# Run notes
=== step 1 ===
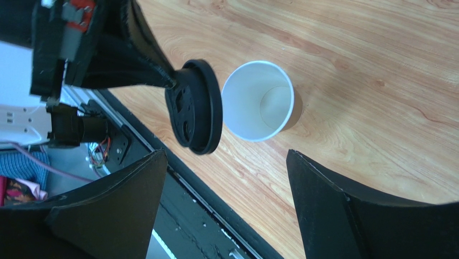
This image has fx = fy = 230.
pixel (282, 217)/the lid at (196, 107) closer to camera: the lid at (196, 107)
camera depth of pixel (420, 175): 0.248 m
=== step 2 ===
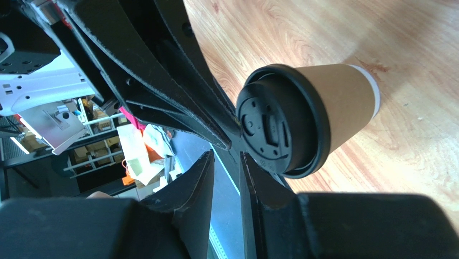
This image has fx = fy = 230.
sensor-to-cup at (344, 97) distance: 0.159 m
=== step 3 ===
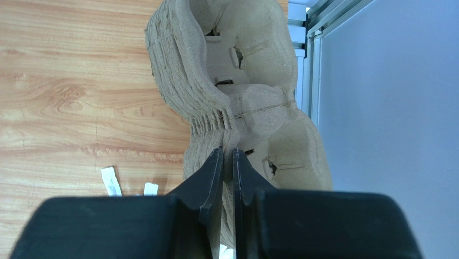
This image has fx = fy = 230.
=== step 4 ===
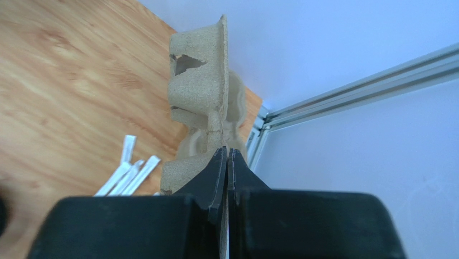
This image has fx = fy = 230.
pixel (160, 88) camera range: 0.407 m
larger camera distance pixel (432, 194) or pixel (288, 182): pixel (288, 182)
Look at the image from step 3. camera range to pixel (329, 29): 0.284 m
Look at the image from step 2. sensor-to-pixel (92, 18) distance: 0.105 m
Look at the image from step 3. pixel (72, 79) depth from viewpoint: 0.245 m
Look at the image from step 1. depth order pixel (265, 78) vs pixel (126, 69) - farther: pixel (265, 78)
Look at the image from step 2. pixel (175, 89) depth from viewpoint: 0.142 m
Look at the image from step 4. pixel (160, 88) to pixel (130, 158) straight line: 0.132 m
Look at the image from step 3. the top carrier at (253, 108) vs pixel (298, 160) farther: pixel (298, 160)
